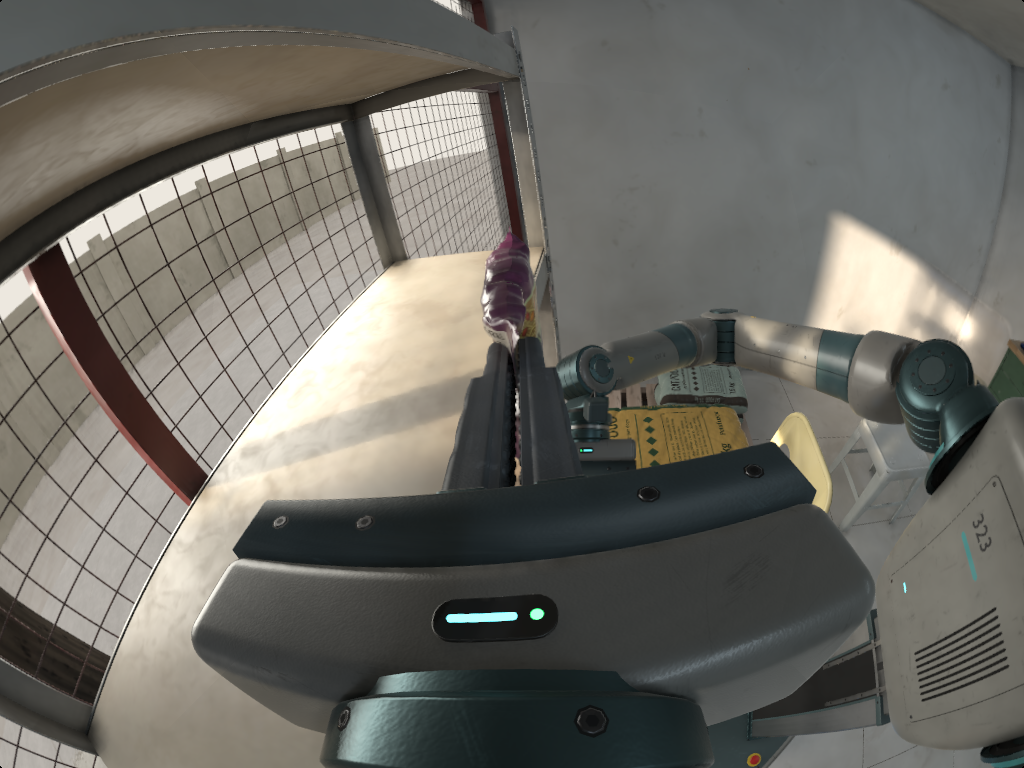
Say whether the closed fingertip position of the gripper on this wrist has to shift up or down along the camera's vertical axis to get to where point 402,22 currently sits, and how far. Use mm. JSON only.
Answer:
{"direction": "up", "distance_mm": 195}

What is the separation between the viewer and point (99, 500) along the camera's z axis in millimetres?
2146

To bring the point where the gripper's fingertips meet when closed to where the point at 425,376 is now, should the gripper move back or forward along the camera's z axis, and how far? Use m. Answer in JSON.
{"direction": "forward", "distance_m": 0.196}

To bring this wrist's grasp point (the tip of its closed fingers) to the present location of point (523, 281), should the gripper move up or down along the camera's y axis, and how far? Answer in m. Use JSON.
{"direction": "up", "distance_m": 0.040}

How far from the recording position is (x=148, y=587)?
218mm

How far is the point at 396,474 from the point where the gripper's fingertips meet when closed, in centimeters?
16.5

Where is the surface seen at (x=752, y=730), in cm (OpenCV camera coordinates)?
(73.4, 105.7, 66.2)

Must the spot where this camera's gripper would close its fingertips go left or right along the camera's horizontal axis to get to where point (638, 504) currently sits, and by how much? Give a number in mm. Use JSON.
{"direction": "right", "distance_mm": 21}

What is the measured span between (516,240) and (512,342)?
4.34 inches

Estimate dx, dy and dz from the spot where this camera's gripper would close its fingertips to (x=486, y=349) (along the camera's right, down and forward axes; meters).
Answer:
(-0.031, -0.025, 0.217)

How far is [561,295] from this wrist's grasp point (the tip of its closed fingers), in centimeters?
209.8

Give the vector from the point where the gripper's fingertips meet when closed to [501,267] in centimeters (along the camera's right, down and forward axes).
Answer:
(-0.8, -5.0, -0.6)

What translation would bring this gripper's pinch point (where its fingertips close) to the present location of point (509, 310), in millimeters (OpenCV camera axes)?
(-4, -19, -41)

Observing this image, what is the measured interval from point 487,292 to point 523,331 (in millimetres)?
30

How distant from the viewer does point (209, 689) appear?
0.510ft

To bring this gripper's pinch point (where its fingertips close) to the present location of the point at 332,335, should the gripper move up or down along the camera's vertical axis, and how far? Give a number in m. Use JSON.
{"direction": "up", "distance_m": 0.058}

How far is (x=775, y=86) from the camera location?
115.0 cm

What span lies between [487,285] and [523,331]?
0.032 m

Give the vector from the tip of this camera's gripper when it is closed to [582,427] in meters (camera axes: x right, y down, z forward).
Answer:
(0.087, 0.069, 0.275)

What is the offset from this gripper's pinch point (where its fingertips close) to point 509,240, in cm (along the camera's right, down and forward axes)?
(-0.4, -7.8, 2.6)
